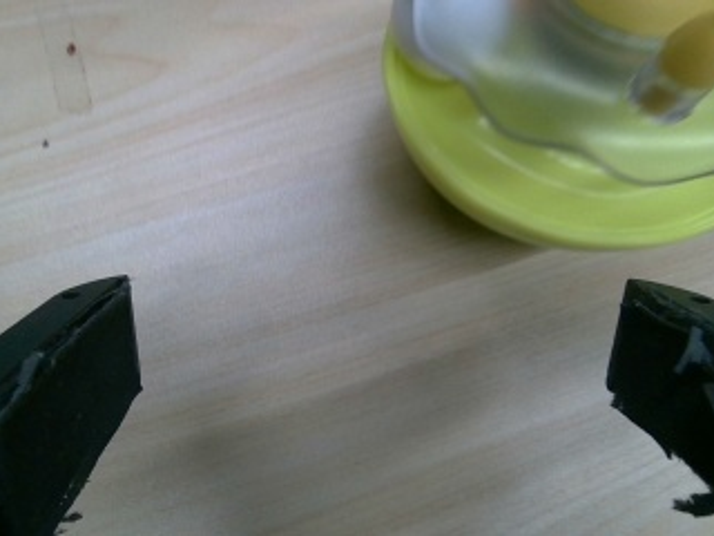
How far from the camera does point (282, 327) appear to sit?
12.6 cm

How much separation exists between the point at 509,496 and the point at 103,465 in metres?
0.10

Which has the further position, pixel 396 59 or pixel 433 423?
pixel 433 423

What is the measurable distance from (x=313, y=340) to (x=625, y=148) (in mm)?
80

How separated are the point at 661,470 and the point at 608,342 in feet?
0.11

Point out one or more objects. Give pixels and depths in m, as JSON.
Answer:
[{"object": "toy", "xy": [570, 123], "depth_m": 0.085}]

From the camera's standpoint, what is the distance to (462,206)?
10.2cm

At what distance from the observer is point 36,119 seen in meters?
0.14

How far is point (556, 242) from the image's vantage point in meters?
0.10

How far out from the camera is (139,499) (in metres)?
0.11

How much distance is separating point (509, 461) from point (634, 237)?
62 millimetres

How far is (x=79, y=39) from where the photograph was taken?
0.14 metres

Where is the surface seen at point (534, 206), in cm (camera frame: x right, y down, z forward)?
(3.4, -1.2, 9.6)

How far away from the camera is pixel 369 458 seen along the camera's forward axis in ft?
0.39

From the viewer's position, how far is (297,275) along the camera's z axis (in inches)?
5.12

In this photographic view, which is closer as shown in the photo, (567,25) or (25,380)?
(25,380)

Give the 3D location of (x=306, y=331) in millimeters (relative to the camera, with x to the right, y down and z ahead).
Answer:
(-13, 17, 126)
